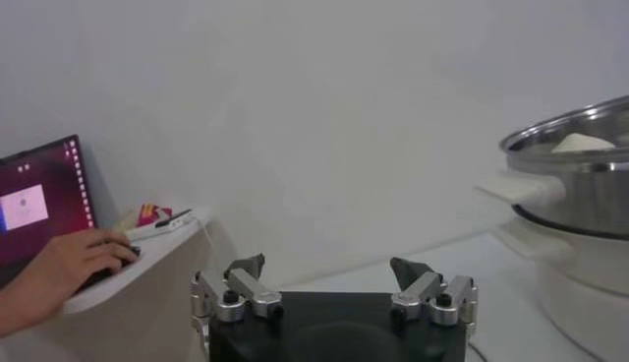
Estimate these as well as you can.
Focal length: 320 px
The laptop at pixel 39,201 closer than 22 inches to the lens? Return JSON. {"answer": false}
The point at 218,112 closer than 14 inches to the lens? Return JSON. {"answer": false}
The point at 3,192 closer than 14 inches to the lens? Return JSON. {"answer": false}
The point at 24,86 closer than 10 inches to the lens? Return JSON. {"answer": false}
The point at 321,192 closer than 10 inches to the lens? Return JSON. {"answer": false}
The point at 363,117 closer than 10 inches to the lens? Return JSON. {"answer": false}
